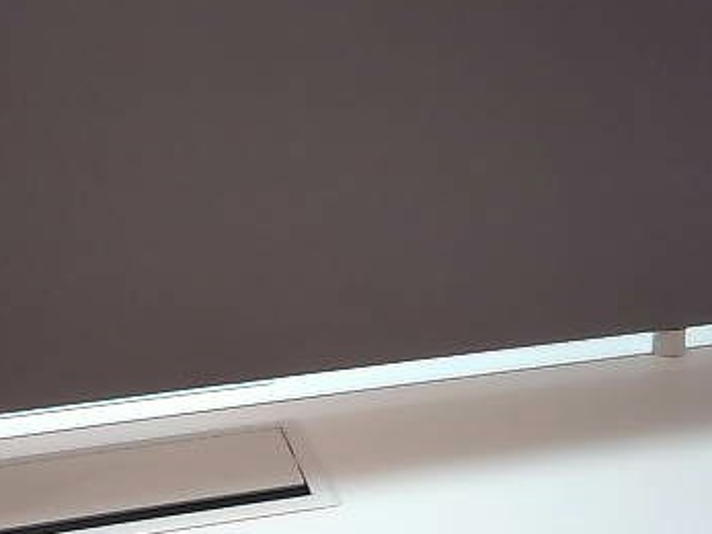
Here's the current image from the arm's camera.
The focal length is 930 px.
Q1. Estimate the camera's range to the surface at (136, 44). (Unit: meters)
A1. Approx. 0.569 m.

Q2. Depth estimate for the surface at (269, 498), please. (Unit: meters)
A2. Approx. 0.542 m.

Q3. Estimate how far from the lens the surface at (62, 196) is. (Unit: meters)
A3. Approx. 0.583 m.

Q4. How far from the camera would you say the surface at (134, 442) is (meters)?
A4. Approx. 0.612 m.

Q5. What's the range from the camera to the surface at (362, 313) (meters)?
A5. Approx. 0.668 m.

